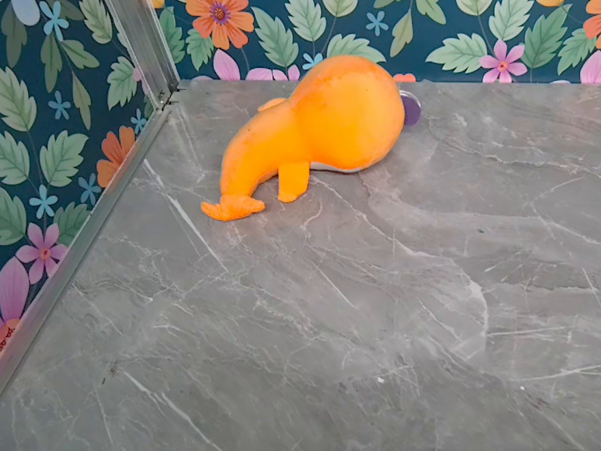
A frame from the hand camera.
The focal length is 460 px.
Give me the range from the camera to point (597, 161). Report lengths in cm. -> approx. 44.6cm
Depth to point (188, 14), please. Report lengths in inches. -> approx. 25.7in
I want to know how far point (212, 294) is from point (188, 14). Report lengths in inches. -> approx. 15.3in
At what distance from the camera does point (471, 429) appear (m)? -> approx. 0.305m
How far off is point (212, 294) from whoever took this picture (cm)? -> approx. 42.8cm
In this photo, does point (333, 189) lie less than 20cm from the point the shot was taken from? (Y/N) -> N
